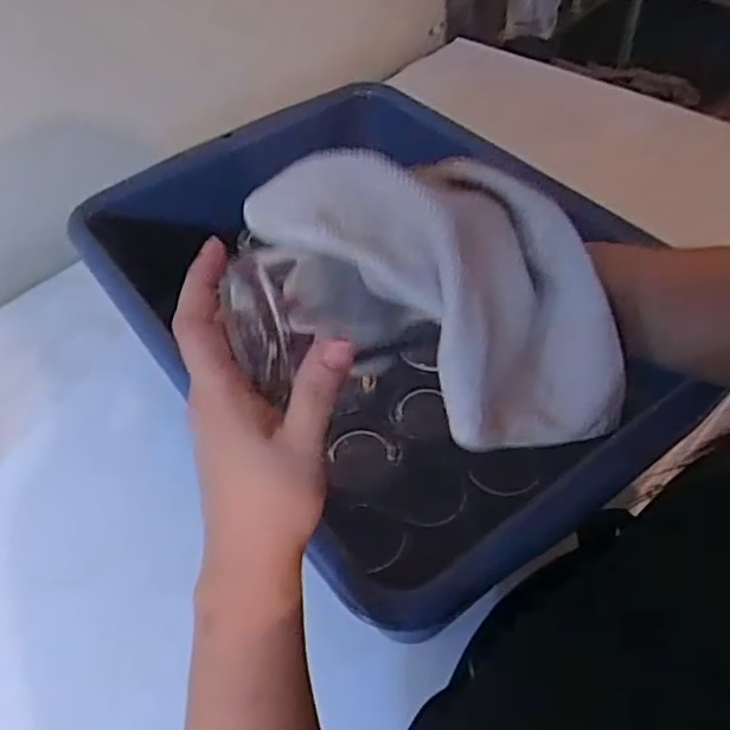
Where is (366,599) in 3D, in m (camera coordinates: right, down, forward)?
(0.001, 0.130, 0.380)

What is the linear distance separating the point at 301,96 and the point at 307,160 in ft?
3.727

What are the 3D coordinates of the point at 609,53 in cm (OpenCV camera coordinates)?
(42.4, -53.9, 118.9)

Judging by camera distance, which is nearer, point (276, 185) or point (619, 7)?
point (276, 185)

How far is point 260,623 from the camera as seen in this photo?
0.278 meters

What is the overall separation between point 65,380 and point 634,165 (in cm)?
76.3

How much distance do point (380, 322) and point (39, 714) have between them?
0.386 m

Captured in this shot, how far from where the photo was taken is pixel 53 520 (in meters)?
0.570

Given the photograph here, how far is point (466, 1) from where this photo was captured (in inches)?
40.58

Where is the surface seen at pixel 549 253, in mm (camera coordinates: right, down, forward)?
(85, -52, 318)

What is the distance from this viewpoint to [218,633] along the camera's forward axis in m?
0.281

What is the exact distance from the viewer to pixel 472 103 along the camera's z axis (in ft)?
3.057

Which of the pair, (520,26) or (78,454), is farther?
(520,26)

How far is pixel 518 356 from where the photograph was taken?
32.8cm

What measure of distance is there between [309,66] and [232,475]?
45.58 inches

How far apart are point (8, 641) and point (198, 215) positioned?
39.8 cm

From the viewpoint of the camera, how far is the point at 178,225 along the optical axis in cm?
65.8

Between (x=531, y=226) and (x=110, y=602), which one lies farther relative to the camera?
(x=110, y=602)

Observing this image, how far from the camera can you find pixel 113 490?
1.877 ft

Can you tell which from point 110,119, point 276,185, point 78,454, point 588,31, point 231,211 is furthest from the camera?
point 588,31

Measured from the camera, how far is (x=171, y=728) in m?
0.483

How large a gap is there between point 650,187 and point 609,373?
683 millimetres

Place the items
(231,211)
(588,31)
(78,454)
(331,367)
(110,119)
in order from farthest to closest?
1. (588,31)
2. (110,119)
3. (231,211)
4. (78,454)
5. (331,367)
